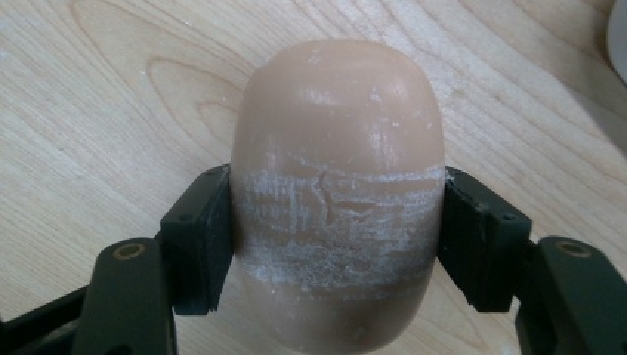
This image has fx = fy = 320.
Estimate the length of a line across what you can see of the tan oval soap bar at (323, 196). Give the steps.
True size ≈ 5.4 cm
Opposite edges: (231, 196), (442, 196)
Apparent size = 442 − 231 = 211 px
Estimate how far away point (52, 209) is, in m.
0.12
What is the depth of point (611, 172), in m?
0.12
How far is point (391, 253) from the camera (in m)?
0.08
